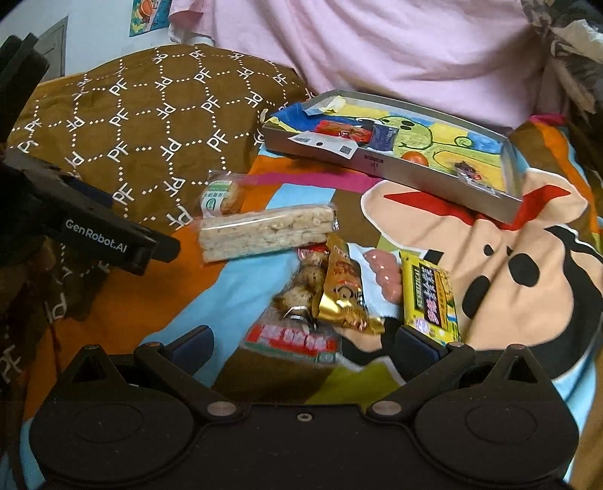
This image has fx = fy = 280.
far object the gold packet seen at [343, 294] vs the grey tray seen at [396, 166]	grey tray
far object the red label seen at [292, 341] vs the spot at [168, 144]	spot at [168, 144]
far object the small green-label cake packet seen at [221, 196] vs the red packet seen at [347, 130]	red packet
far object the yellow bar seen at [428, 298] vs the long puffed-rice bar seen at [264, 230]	long puffed-rice bar
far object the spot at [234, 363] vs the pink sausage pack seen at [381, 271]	pink sausage pack seen at [381, 271]
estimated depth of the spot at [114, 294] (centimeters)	18.9
